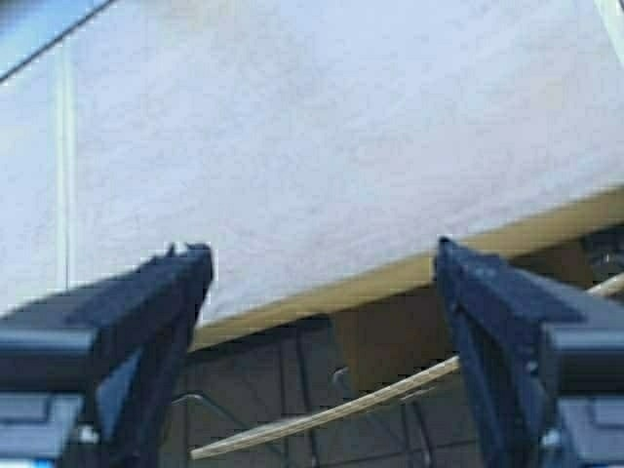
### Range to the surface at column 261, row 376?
1.33 meters

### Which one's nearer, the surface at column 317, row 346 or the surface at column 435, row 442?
The surface at column 435, row 442

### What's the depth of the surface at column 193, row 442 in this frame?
1.36 meters

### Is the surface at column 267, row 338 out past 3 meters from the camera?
No

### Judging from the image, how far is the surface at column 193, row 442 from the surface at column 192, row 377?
0.14 meters

